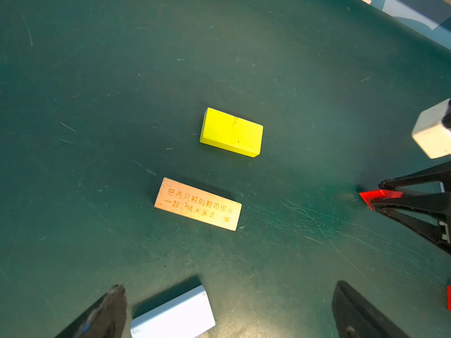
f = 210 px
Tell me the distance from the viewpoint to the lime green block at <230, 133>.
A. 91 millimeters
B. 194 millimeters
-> B
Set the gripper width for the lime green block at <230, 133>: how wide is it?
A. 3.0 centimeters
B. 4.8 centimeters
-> A
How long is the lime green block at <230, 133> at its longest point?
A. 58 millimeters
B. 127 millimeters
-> A
